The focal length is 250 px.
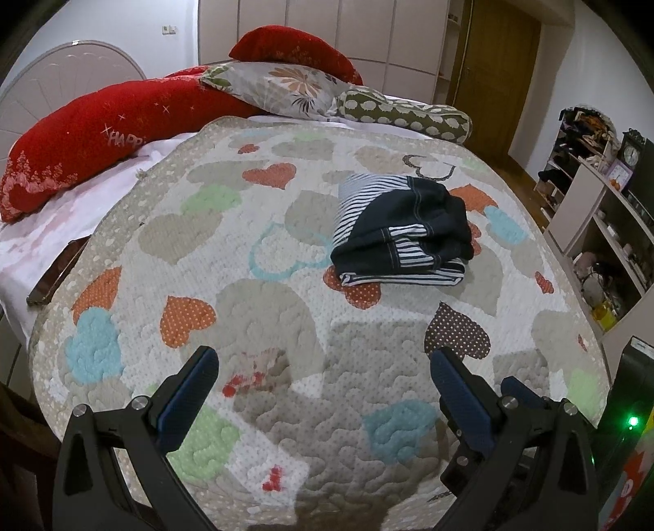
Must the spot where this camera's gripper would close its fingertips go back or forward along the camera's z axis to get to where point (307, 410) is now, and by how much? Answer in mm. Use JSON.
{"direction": "forward", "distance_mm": 38}

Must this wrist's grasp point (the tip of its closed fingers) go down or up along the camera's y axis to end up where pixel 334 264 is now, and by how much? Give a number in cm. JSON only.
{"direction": "up", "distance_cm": 4.5}

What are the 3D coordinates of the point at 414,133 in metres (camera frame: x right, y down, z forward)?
(0.259, -0.407, 0.609)

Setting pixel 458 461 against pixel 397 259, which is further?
pixel 397 259

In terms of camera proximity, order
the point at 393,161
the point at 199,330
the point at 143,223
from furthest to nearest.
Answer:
the point at 393,161 → the point at 143,223 → the point at 199,330

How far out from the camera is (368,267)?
237 mm

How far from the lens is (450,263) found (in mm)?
248

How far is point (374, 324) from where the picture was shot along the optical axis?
0.727 ft

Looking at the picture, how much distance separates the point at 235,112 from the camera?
607mm

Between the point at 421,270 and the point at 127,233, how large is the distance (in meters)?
0.396

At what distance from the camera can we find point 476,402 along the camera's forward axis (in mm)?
66

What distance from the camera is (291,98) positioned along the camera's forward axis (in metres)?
0.581

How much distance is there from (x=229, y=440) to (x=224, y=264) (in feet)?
0.585

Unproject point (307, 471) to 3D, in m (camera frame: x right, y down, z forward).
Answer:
(-0.012, 0.144, 0.142)

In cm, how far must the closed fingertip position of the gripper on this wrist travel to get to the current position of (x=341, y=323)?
9.2

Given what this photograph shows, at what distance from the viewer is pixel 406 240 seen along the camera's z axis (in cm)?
23.2

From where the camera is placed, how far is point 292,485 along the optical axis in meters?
0.135

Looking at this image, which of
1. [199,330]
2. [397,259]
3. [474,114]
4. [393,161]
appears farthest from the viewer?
[474,114]

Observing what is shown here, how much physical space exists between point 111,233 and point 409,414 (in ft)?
1.459

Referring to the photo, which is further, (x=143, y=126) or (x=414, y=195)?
(x=143, y=126)

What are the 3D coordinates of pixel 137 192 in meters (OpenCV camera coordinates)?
(-0.338, -0.147, 0.343)

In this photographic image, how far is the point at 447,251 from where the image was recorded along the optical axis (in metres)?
0.237

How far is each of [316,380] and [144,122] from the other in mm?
736

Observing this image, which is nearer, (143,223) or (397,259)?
(397,259)

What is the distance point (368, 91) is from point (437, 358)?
2.525ft

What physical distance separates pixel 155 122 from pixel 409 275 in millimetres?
724

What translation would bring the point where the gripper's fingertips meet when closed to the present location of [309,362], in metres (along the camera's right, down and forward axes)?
(-0.012, 0.036, 0.064)
